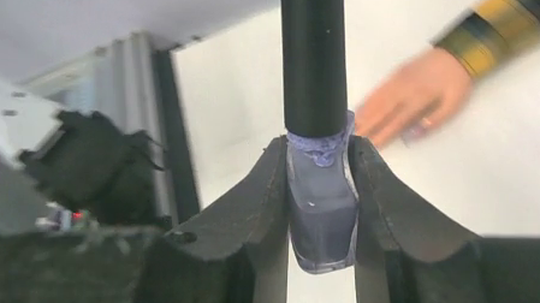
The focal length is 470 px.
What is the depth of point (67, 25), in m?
0.708
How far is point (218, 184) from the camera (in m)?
0.538
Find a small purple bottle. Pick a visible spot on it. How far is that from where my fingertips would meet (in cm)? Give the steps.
Where the fingertips would meet: pixel (322, 149), depth ≈ 14.9 cm
Small purple bottle: pixel (324, 219), depth ≈ 11.0 cm
Ahead = object depth - fingertip depth = 11.0 - 14.9 = -3.9 cm
Right of the fingertips ≈ 0.1 cm
Down from the fingertips ≈ 1.2 cm
Total distance = √(ahead² + right² + down²) = √((-3.9)² + 0.1² + 1.2²) = 4.1 cm
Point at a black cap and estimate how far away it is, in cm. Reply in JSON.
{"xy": [312, 58], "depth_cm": 10.1}
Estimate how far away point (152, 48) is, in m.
0.743
